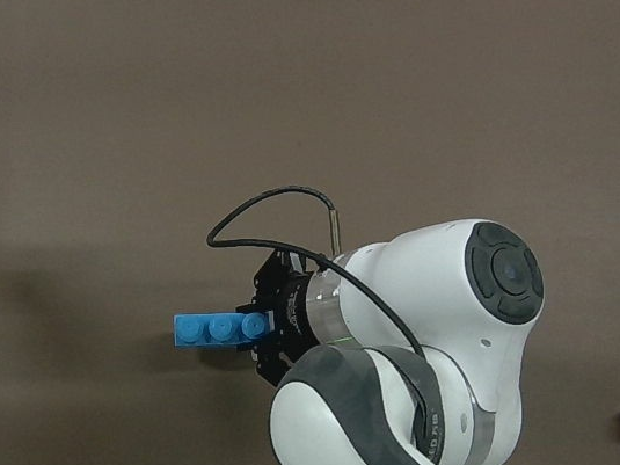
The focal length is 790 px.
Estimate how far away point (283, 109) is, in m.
0.89
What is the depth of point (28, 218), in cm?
87.5
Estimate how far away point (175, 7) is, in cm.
89.2
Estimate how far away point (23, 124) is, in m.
0.88
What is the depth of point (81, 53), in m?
0.89
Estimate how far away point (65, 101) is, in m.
0.89
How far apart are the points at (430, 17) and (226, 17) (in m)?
0.23
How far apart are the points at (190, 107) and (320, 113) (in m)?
0.14
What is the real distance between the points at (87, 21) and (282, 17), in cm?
21.9
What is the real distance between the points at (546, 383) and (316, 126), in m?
0.38
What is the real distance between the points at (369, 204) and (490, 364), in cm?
39.2
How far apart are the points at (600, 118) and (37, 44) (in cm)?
63.6
